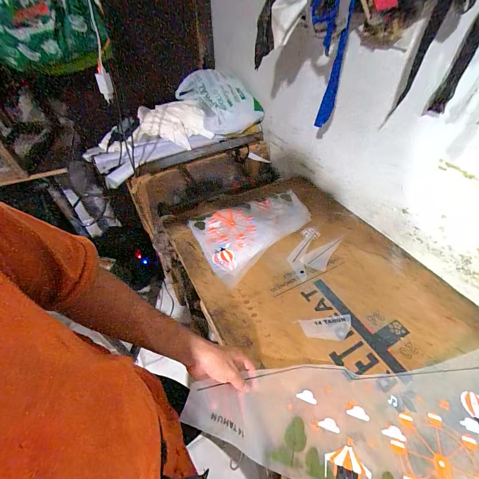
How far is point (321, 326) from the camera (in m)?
0.62
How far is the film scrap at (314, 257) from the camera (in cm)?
78.9
